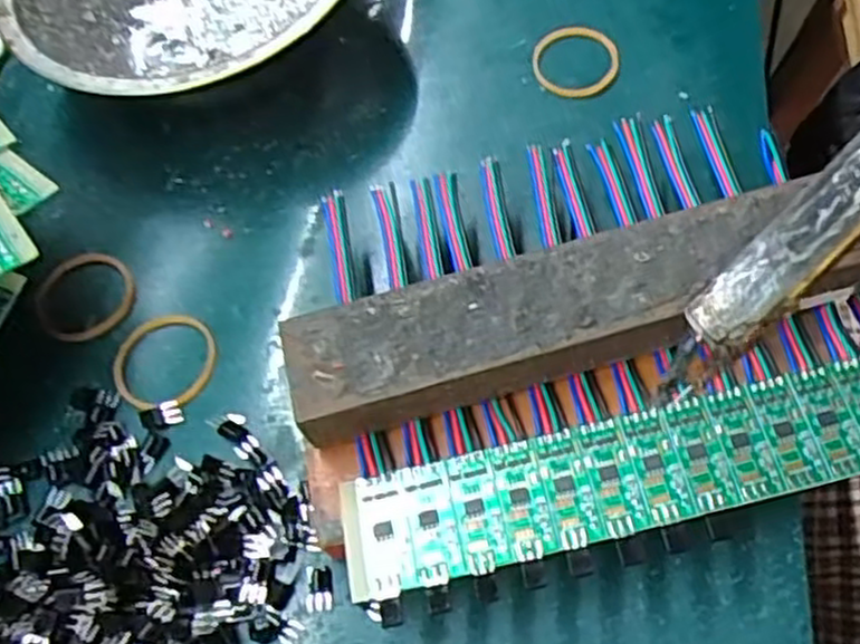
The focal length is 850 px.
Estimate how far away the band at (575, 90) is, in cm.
30.9
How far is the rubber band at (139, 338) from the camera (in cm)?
26.4
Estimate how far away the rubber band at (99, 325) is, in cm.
27.7
